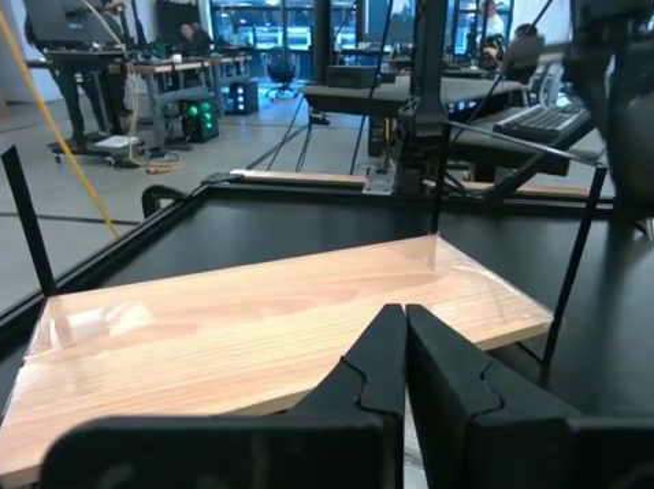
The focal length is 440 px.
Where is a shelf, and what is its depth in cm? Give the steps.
Pixel: (266, 328)
Endpoints: (10, 399), (478, 263)
Size in the image = sqrt((478 - 10)^2 + (399 - 263)^2) = 487 px
Real size: about 40.2 cm
Distance = focal length * real size / size in the image = 440 * 40.2 / 487 = 36.3 cm
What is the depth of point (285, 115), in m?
5.145
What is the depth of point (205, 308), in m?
0.382
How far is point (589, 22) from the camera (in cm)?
38.5
